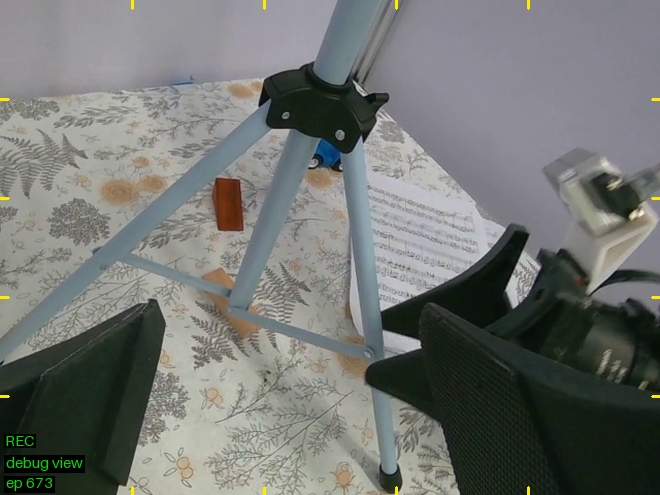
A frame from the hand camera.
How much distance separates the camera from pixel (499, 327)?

approx. 23.5 cm

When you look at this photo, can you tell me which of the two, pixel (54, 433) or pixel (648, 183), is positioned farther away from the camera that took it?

pixel (648, 183)

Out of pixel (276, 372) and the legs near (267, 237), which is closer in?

the legs near (267, 237)

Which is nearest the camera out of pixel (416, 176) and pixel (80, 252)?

pixel (80, 252)

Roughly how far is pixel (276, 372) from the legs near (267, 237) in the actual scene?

approx. 15.8 cm

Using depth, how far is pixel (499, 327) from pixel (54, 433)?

approx. 20.9 cm

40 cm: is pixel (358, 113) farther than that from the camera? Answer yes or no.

no

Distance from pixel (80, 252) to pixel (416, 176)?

approx. 49.4 cm

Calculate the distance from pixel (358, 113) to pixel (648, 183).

approx. 14.2 cm

